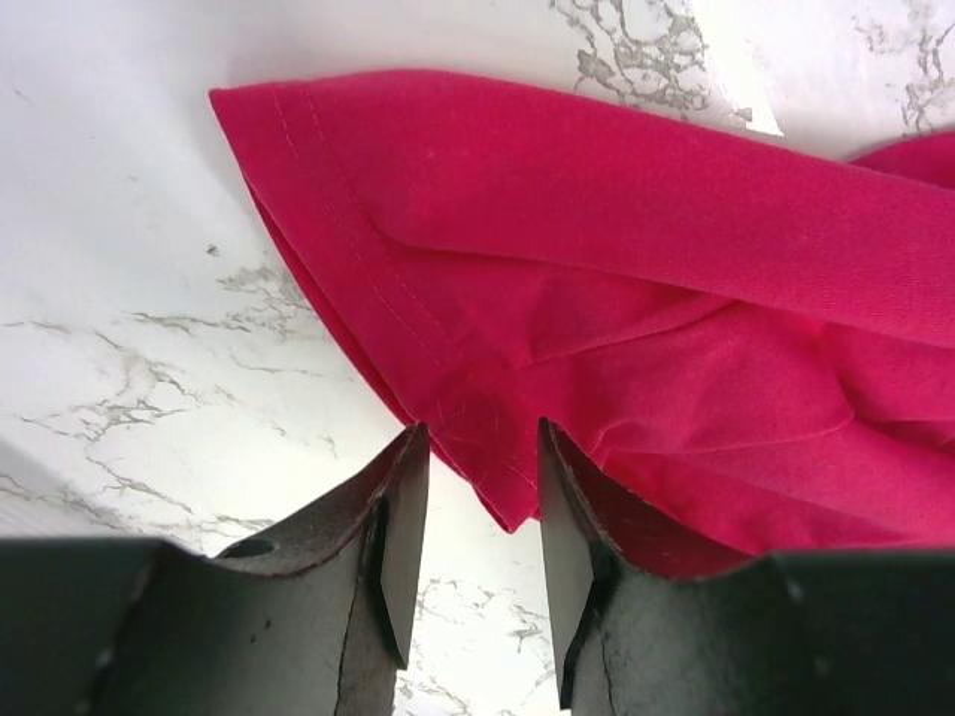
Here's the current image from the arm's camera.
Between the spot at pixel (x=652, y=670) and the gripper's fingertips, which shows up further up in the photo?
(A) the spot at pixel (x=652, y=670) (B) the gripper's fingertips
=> (B) the gripper's fingertips
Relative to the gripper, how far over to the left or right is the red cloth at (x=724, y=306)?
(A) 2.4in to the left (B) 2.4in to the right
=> (B) 2.4in to the right
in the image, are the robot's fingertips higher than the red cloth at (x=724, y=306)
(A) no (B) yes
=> (A) no
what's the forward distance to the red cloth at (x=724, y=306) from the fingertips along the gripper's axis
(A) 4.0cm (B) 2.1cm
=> (B) 2.1cm
